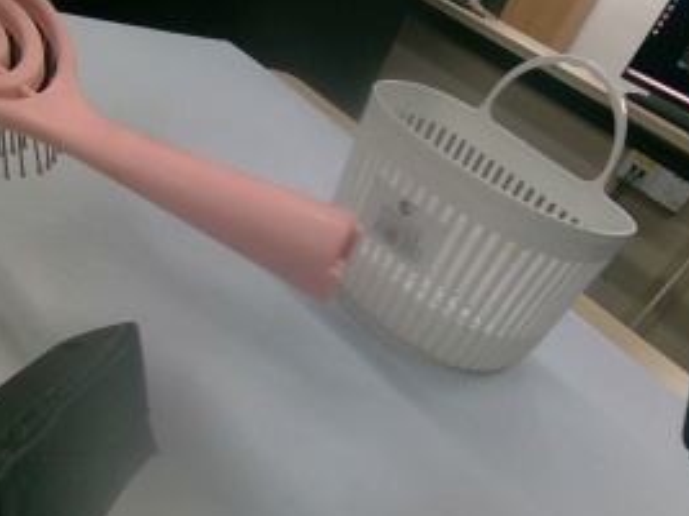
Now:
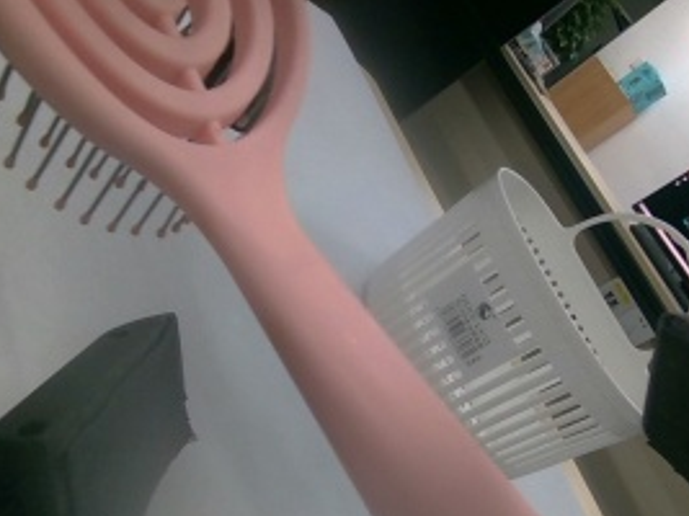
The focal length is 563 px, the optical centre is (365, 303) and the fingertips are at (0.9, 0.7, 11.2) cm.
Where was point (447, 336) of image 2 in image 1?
[389, 247]
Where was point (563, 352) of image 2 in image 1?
[492, 211]
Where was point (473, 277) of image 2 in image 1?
[384, 184]
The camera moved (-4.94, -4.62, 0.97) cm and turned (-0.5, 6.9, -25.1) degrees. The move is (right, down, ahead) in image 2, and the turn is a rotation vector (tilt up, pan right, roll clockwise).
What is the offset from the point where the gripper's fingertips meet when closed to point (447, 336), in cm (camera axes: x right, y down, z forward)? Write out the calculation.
Match in image 1: (389, 247)
Lens distortion: small
Corrected for the turn = (389, 247) rotated by (0.5, -6.9, 25.1) degrees = (346, 243)
Shift in x = 346 - 447 = -101 px
Pixels from centre = 346 - 365 = -19 px
Depth = (focal length · move right - pixels from centre · move ahead) / shift = (563 · (-4.94) - (-19) · 0.97) / (-101) = (-2781.22 - (-18.43)) / (-101) = -2762.79 / (-101) = 27.4 cm
Right of the camera = (x - centre x) · depth / focal length = (447 - 365) · 27.4 / 563 = 4.0 cm
Down from the camera = (y - centre y) · depth / focal length = (336 - 303) · 27.4 / 563 = 1.6 cm
From the fingertips = (right, down, depth) - fingertips = (4.0, 1.6, 27.4) - (0.9, 0.7, 11.2) = (3.1, 0.9, 16.2) cm
Between the fingers? no
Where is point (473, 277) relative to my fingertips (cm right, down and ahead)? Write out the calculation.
Match in image 1: (384, 184)
Lens distortion: small
Corrected for the turn = (384, 184) rotated by (0.5, -6.9, 25.1) degrees = (368, 184)
Shift in x = 368 - 473 = -105 px
Pixels from centre = 368 - 365 = 3 px
Depth = (focal length · move right - pixels from centre · move ahead) / shift = (563 · (-4.94) - 3 · 0.97) / (-105) = (-2781.22 - 2.91) / (-105) = -2784.13 / (-105) = 26.5 cm
Right of the camera = (x - centre x) · depth / focal length = (473 - 365) · 26.5 / 563 = 5.1 cm
Down from the camera = (y - centre y) · depth / focal length = (277 - 303) · 26.5 / 563 = -1.2 cm
From the fingertips = (right, down, depth) - fingertips = (5.1, -1.2, 26.5) - (0.9, 0.7, 11.2) = (4.2, -1.9, 15.3) cm
Between the fingers? no
